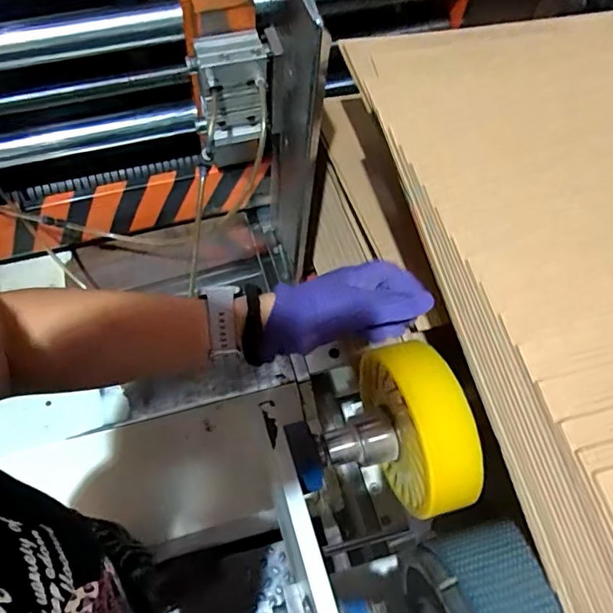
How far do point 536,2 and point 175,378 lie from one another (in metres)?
0.86

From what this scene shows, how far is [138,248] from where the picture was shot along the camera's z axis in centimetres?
107.9

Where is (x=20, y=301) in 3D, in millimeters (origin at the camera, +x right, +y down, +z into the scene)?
(-207, -4, 360)

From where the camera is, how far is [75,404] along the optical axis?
88.7 cm

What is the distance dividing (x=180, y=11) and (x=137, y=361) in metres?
0.57

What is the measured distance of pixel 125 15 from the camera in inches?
27.91

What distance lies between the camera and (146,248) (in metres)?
1.08

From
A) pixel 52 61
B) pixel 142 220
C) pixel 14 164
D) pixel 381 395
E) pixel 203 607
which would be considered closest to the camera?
pixel 381 395

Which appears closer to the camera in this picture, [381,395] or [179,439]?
[381,395]

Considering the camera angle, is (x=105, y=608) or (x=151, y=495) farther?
(x=151, y=495)

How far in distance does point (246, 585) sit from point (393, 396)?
96.8 cm

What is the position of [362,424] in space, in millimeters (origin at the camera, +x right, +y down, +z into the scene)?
(53, 113, 499)

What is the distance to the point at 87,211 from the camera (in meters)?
0.95

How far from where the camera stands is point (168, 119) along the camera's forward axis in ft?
2.83

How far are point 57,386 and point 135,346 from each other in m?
0.07

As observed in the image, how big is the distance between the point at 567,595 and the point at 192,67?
0.72m

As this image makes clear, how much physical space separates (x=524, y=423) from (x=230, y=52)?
59.1cm

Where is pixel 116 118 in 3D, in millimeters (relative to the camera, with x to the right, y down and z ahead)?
(-316, -314, 843)

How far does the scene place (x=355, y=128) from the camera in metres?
0.77

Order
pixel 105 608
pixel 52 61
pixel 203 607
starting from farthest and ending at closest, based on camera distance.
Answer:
pixel 203 607, pixel 52 61, pixel 105 608

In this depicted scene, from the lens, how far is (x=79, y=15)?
2.266 ft

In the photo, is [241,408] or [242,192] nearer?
[241,408]

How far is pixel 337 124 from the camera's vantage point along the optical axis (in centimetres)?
81.5
